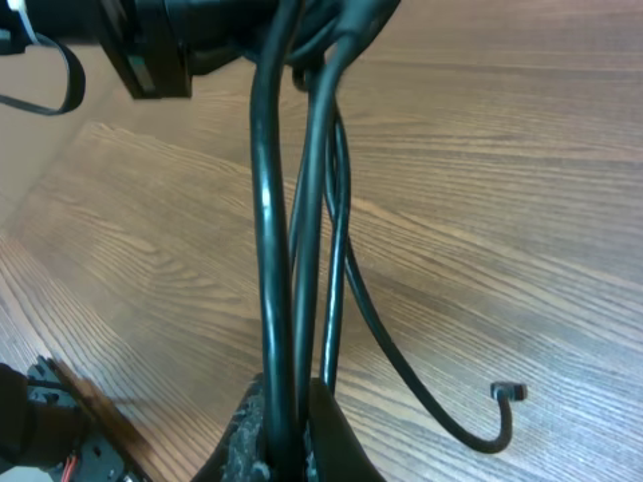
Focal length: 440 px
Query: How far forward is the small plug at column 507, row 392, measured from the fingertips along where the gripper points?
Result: 189 millimeters.
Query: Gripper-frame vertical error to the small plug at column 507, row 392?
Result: 181 millimeters down.
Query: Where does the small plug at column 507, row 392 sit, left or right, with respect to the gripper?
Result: Right.
